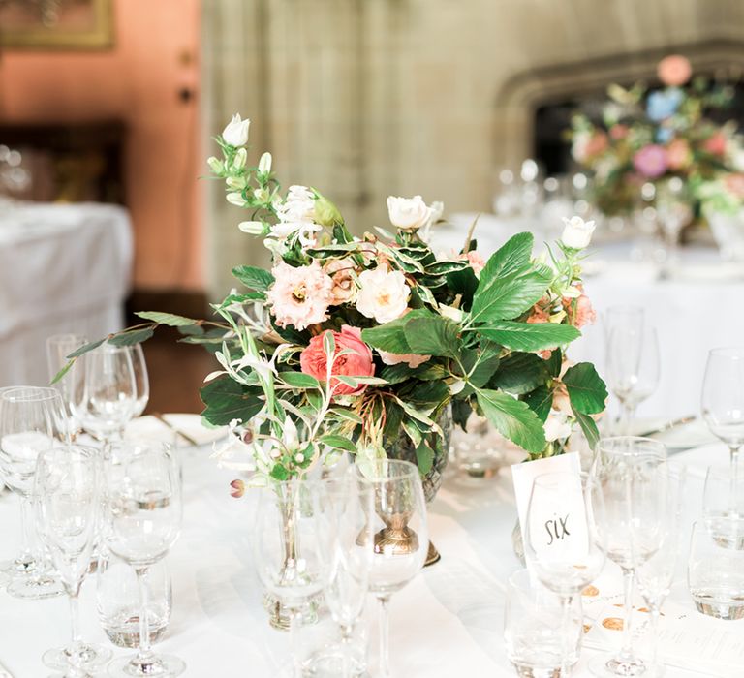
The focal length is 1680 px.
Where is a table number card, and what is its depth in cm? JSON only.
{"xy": [555, 507], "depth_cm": 140.7}
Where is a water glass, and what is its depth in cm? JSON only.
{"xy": [541, 629], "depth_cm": 145.3}
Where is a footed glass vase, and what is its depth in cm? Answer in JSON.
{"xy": [436, 463], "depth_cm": 163.6}
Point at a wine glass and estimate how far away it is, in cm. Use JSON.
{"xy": [142, 532], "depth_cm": 143.4}
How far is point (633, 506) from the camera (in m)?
1.41
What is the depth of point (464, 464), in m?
1.96
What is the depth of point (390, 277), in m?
1.50
